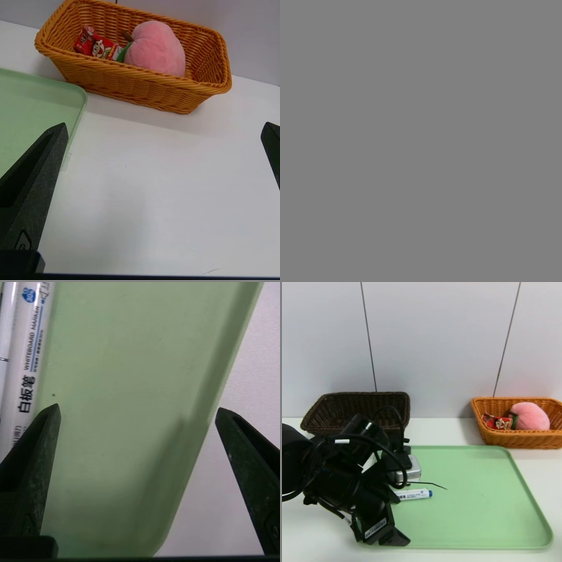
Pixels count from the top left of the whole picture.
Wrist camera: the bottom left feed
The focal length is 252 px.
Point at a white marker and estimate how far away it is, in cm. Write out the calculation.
Position in the image: (27, 359)
Endpoints: (8, 370), (39, 374)
Size in pixels = √((39 − 8)² + (374 − 370)²) = 31 px
True size ≈ 1.5 cm
Distance = focal length × true size ÷ size in pixels = 252 × 1.5 ÷ 31 = 12.2 cm
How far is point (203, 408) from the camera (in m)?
0.143
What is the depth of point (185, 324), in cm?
13.9
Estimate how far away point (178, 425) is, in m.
0.147
